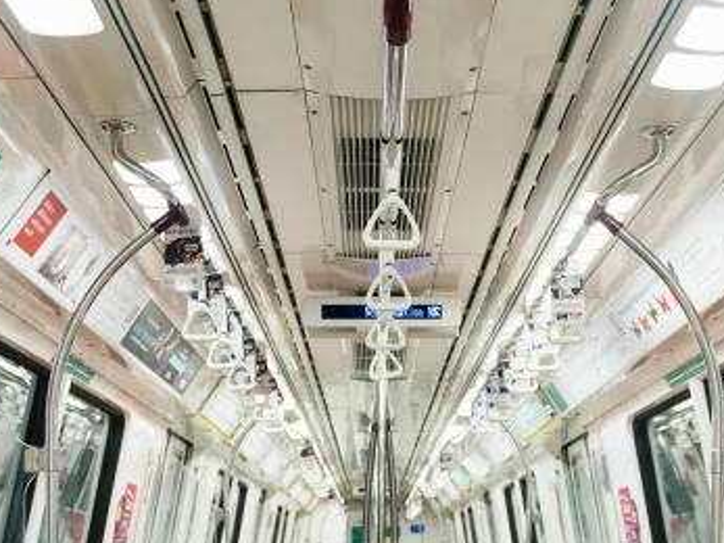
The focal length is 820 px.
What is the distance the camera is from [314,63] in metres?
2.86

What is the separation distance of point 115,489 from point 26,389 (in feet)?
4.80

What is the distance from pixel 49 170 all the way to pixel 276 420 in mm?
4695

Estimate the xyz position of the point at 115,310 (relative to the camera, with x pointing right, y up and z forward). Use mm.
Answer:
(-1337, -222, 4514)

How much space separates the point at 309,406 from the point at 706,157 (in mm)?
6571

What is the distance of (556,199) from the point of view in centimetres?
364

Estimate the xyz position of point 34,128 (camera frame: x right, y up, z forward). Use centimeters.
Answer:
(-120, 51, 314)

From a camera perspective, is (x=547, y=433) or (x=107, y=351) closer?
(x=107, y=351)

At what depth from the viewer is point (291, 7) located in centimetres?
257

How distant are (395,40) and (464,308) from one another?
3391 mm

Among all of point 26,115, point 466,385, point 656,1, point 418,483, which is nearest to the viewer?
point 656,1

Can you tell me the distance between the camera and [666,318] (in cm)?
421

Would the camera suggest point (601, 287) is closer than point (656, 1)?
No

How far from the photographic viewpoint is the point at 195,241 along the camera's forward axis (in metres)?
3.72

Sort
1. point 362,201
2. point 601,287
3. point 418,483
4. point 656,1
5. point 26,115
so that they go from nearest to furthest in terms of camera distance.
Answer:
point 656,1
point 26,115
point 362,201
point 601,287
point 418,483

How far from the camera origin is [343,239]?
14.6ft

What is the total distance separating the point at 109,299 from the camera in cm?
439

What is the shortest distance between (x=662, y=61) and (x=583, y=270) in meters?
1.86

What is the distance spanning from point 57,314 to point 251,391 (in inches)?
77.9

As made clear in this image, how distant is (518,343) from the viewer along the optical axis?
5251mm

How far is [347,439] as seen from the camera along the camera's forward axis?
12240mm

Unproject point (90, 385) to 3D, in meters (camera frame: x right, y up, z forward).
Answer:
(-1.67, -0.71, 5.08)
